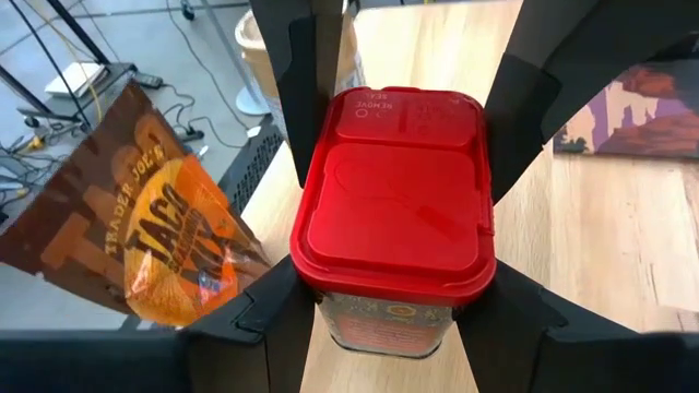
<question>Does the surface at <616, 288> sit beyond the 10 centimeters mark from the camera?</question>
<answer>Yes.</answer>
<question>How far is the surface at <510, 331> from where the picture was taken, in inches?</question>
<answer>It's roughly 2.7 inches from the lens.</answer>
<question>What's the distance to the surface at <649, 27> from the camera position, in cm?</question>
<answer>It's roughly 6.7 centimeters from the lens.</answer>
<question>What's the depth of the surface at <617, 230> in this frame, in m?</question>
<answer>Roughly 0.304 meters.</answer>
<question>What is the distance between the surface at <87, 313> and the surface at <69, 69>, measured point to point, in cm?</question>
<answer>The distance is about 178.5 centimeters.</answer>
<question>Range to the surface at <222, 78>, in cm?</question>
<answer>I'd estimate 198.3 centimeters.</answer>
